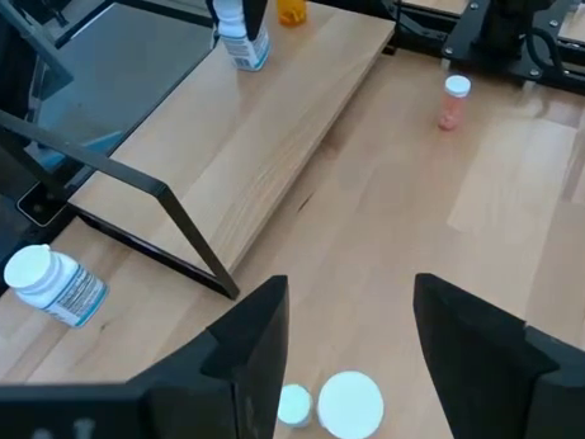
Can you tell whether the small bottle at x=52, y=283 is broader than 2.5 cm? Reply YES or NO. YES
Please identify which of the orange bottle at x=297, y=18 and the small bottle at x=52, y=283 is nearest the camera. The small bottle
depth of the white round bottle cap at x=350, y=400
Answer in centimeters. 28.3 cm
